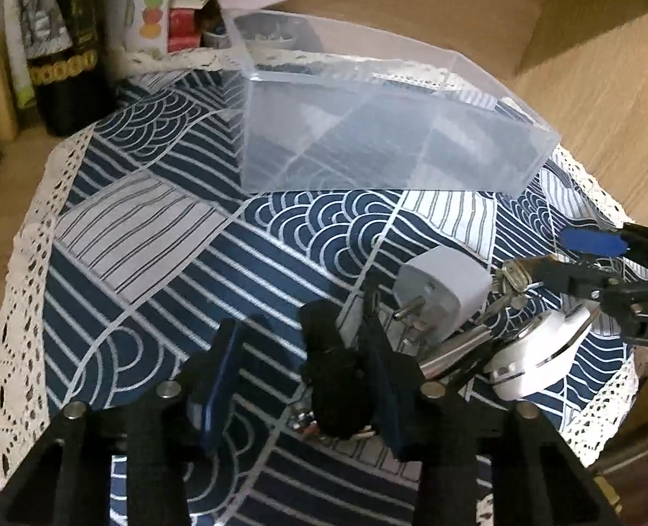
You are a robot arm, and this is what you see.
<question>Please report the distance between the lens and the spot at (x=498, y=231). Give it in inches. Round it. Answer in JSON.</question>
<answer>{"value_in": 9}</answer>
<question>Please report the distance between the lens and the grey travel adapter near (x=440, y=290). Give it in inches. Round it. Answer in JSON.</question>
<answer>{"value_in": 5}</answer>
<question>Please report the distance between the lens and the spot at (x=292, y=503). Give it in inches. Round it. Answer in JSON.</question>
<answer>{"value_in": 4}</answer>
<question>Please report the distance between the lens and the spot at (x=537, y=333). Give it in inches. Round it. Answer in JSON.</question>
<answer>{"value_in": 5}</answer>
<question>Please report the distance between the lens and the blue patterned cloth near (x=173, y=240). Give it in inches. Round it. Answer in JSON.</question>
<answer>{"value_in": 6}</answer>
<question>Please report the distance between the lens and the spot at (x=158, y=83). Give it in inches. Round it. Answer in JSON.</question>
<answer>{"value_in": 9}</answer>
